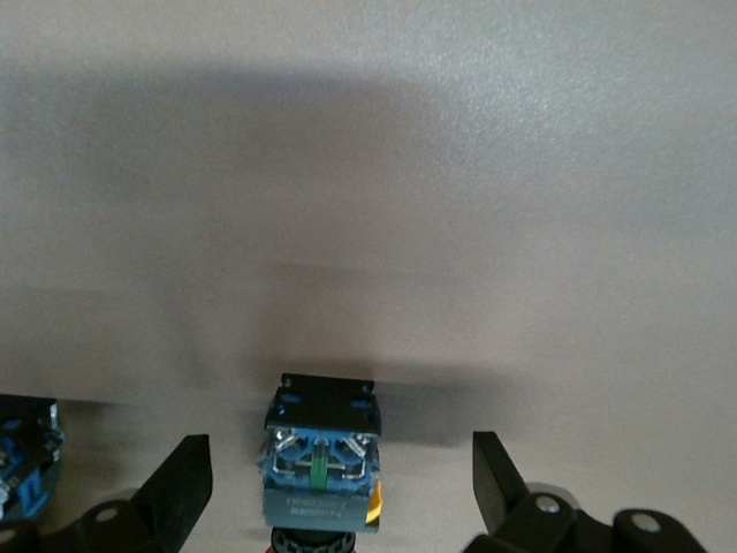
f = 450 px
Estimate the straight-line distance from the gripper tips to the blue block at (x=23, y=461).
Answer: 0.103 m
